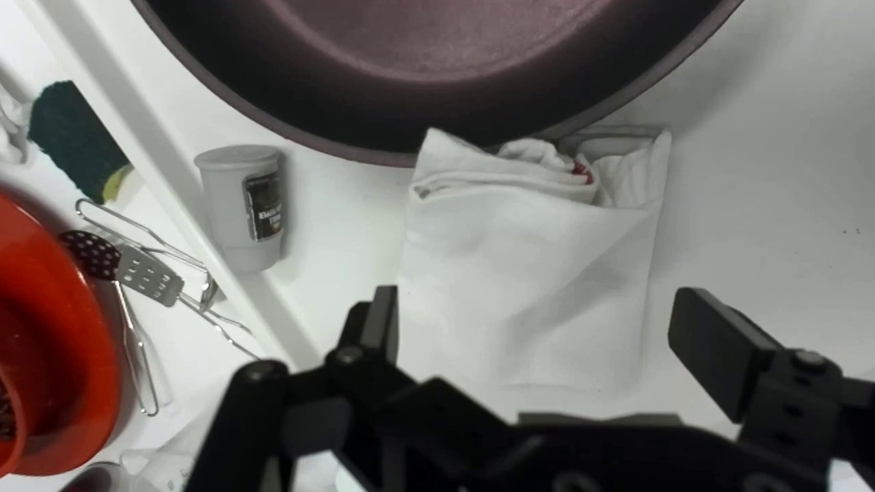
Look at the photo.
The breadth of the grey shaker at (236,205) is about 4.4 cm.
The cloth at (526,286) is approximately 12.7 cm in width.
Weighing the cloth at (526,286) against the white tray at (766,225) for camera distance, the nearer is the cloth.
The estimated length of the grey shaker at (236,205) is 7.6 cm.
